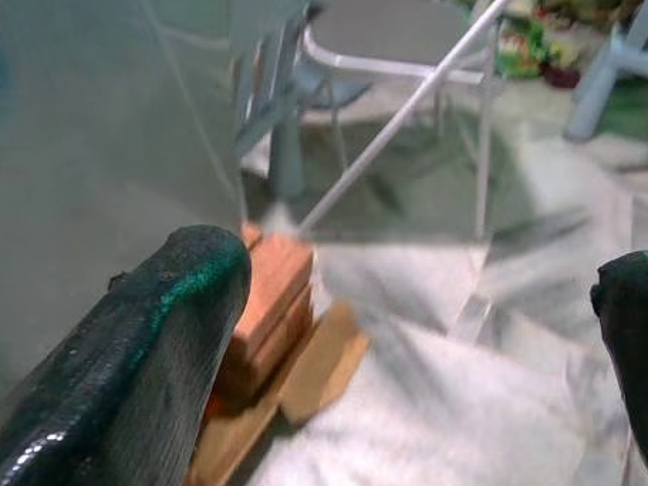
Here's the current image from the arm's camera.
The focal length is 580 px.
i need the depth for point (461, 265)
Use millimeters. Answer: 1145 mm.
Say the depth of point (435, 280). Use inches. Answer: 43.8 in.
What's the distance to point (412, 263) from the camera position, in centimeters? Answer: 113.8 cm.
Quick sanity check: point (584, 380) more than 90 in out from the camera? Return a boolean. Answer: False
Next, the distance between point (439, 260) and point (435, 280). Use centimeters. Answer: 5.5 cm.
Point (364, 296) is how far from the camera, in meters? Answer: 1.071 m.
